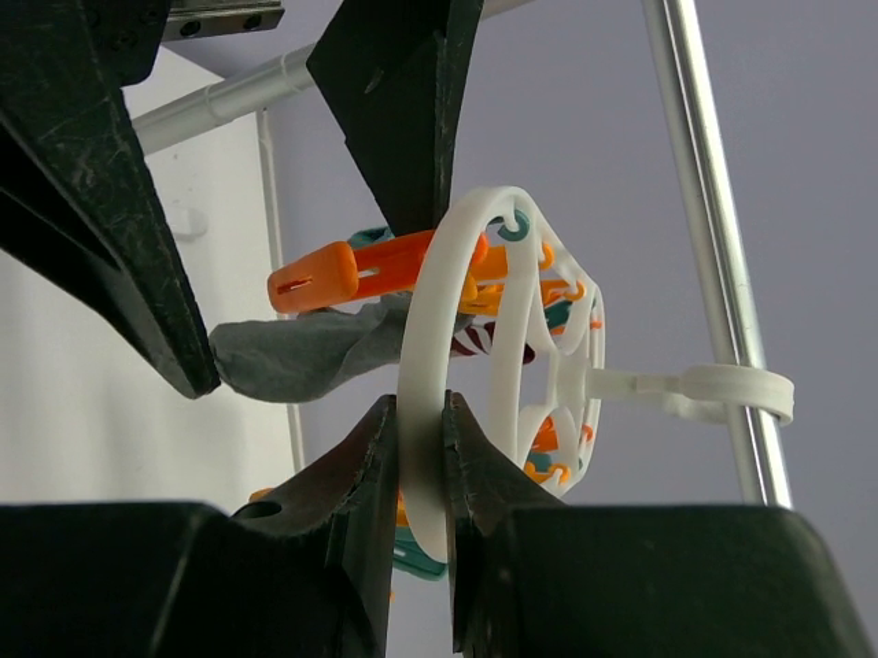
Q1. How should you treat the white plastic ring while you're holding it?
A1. Grip firmly but don't bend it.

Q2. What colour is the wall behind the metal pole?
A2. Pale greyish purple.

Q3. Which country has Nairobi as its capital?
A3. Kenya.

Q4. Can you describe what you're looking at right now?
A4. My black gripper is around the rim of a white plastic hanger with colourful clips and some hanging cloth, which is attached to a metal rail.

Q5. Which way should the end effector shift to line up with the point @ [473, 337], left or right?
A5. right

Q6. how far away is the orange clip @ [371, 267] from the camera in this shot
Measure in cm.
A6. 15.6

